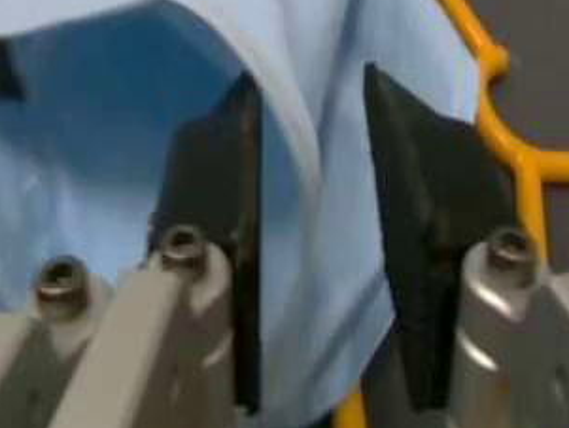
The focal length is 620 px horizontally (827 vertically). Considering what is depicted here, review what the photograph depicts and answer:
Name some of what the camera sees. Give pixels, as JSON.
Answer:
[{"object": "yellow hanger", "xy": [551, 160]}]

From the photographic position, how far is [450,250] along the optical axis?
0.098 metres

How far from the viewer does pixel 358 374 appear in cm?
21.0

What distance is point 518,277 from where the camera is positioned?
0.094m

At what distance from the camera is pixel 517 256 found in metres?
0.095

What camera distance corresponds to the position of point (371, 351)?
8.42 inches

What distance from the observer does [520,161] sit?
27.6cm
